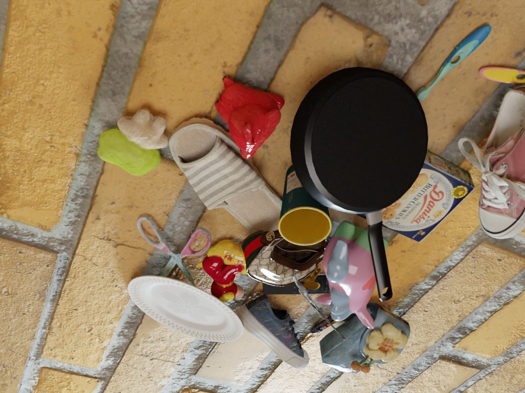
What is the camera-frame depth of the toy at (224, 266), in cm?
93.2
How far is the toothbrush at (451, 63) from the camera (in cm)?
68.8
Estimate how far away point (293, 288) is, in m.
0.976
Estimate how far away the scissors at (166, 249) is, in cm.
89.7
